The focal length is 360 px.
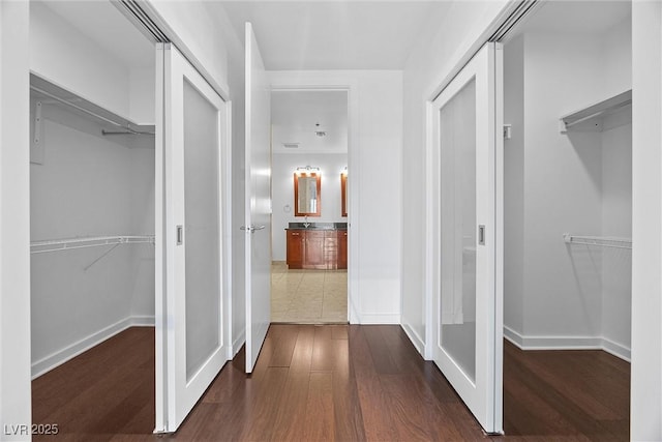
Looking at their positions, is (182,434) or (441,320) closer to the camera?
(182,434)

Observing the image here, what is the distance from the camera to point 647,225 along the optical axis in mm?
847

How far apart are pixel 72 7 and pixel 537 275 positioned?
11.4ft

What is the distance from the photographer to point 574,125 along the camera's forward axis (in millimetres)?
2641

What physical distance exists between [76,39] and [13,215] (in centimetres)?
188

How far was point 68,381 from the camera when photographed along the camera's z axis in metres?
2.08

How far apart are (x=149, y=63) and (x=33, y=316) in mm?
1704

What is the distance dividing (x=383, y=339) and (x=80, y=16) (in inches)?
118

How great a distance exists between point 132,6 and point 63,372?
6.87ft

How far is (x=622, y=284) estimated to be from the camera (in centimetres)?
250

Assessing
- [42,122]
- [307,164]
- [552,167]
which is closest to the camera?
[42,122]

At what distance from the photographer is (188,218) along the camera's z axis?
1896 millimetres

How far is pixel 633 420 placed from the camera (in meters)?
0.89

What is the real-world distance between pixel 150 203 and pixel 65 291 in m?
0.77

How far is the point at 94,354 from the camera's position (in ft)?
7.98

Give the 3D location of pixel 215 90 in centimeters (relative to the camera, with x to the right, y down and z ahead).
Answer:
(-74, -83, 232)

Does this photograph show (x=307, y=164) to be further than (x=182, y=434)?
Yes

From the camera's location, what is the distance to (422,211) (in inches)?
106

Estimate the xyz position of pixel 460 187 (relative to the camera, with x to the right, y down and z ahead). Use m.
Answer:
(0.74, -0.19, 2.06)

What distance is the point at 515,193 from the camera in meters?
2.85

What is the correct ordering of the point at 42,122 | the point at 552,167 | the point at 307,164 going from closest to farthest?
the point at 42,122 → the point at 552,167 → the point at 307,164

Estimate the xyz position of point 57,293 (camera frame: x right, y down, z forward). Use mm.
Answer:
(-1722, 456, 2277)

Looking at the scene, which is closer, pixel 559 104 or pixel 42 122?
pixel 42 122
